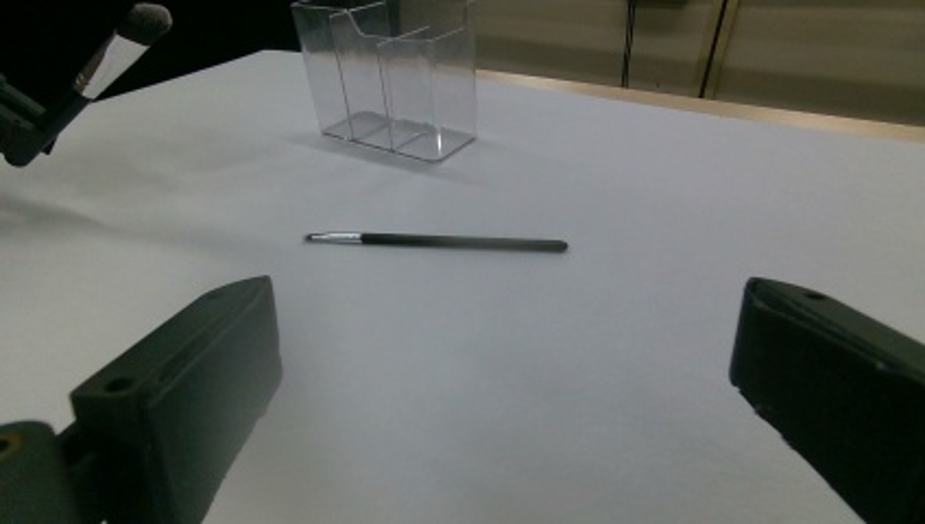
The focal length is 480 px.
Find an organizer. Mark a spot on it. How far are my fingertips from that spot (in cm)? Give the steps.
Where the fingertips would meet: at (499, 288), depth ≈ 11.2 cm
Organizer: at (387, 49), depth ≈ 31.3 cm
Forward = object depth − fingertip depth = 31.3 − 11.2 = 20.1 cm
Right of the fingertips ≈ -5.8 cm
Down from the fingertips ≈ -14.7 cm
Straight-line distance = √(forward² + right² + down²) = √(20.1² + (-5.8)² + (-14.7)²) = 25.6 cm
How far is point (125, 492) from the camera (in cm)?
5.7
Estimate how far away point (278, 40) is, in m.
1.02
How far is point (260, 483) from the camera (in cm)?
16.2
